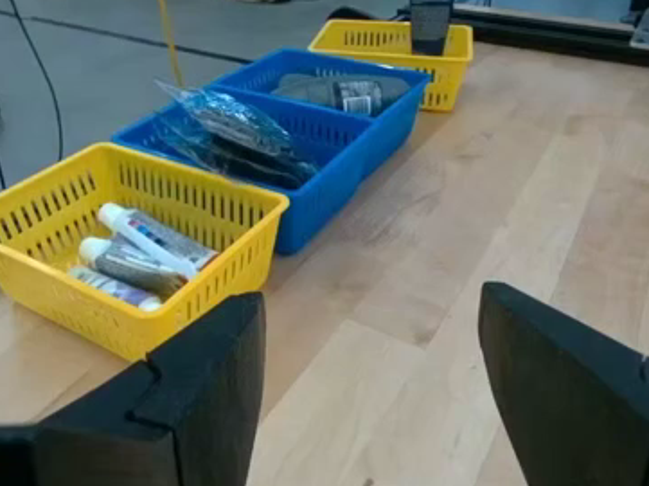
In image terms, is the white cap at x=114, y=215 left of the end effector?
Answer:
yes
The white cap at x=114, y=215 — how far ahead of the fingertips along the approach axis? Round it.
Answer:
That'd be 25 centimeters.
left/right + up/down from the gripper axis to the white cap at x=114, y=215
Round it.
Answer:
Shift 14 centimeters left and 8 centimeters down.
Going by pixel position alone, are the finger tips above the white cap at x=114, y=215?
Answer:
No.
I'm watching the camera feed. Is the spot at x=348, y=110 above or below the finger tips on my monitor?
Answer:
The spot at x=348, y=110 appears above the finger tips in the picture.
